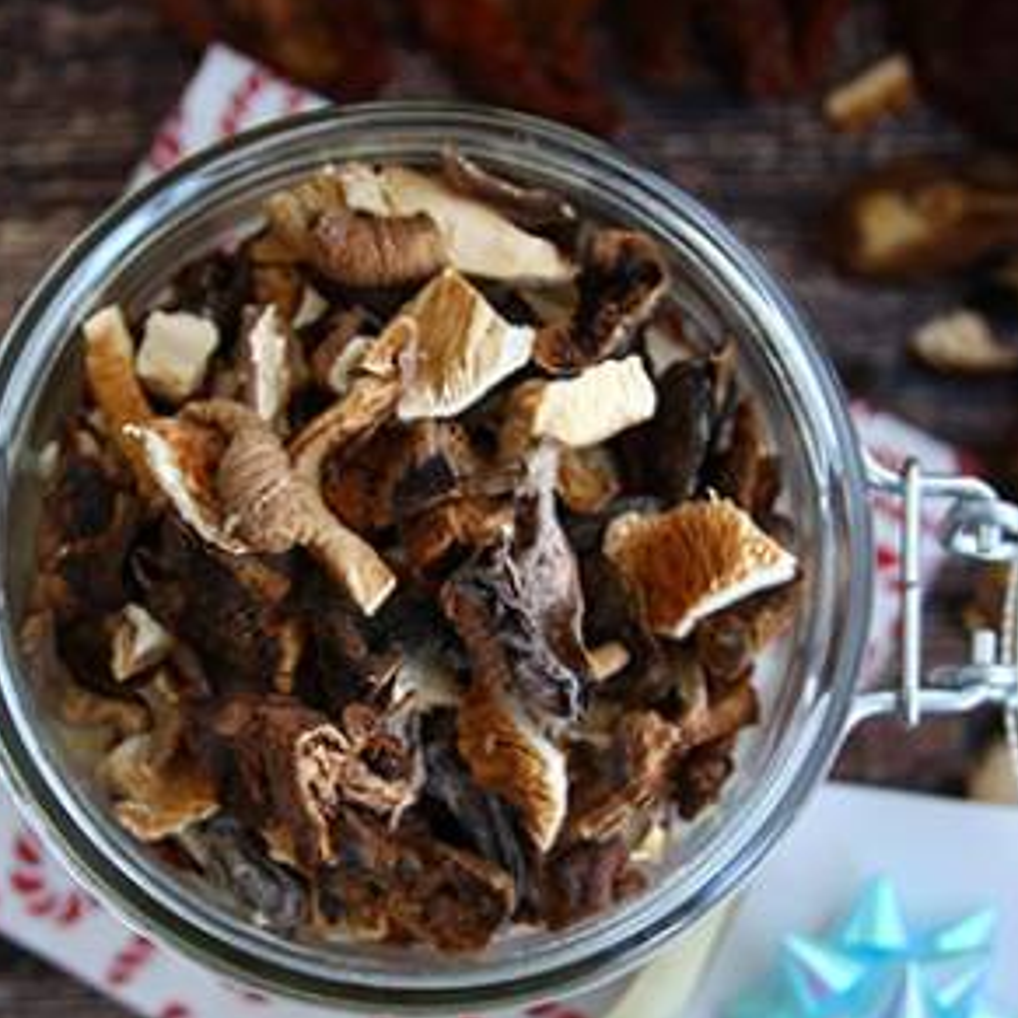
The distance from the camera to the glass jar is forty-one centimetres.
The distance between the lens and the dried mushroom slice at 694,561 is thirty-seven centimetres.
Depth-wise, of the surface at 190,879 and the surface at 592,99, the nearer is the surface at 190,879.
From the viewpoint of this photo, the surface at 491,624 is thirty-seven centimetres away.
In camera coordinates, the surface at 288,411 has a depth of thirty-eight centimetres.
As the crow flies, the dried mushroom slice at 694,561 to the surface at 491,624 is two centimetres.
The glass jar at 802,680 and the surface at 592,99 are ten centimetres apart.
